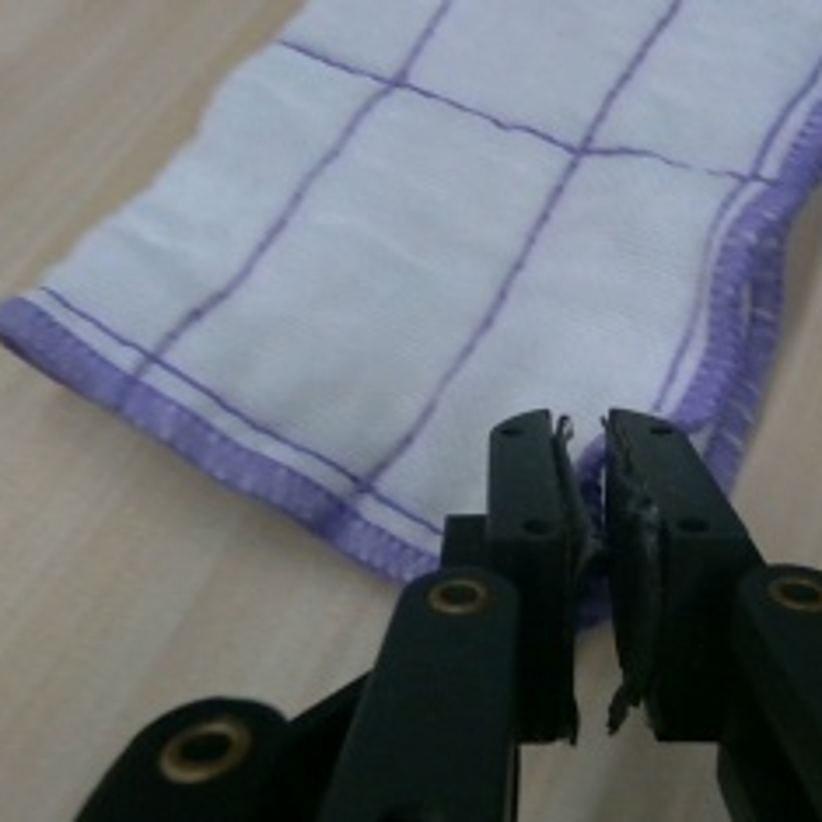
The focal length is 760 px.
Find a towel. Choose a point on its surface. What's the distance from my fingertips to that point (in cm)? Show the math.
Where the fingertips would meet: at (585, 470), depth ≈ 11.4 cm
Towel: at (452, 239), depth ≈ 15.2 cm
Forward = object depth - fingertip depth = 15.2 - 11.4 = 3.8 cm
Right of the fingertips ≈ -2.3 cm
Down from the fingertips ≈ -4.4 cm
Total distance = √(forward² + right² + down²) = √(3.8² + (-2.3)² + (-4.4)²) = 6.3 cm
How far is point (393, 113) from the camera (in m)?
0.17
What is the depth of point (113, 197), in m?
0.17
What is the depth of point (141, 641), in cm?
12.6
